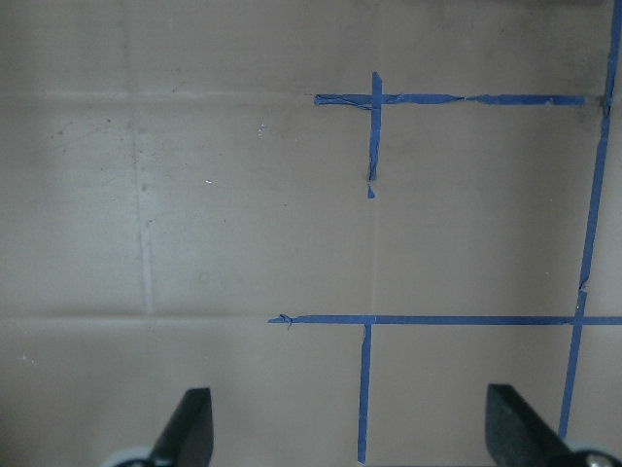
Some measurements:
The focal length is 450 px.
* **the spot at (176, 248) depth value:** 49.5 centimetres.
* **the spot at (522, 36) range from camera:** 44.9 centimetres.
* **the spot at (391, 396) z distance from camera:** 53.2 centimetres.
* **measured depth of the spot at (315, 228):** 49.0 centimetres.
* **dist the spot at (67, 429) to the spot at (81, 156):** 32.9 centimetres.
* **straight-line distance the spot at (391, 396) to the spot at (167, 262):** 30.0 centimetres.
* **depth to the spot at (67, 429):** 54.3 centimetres.
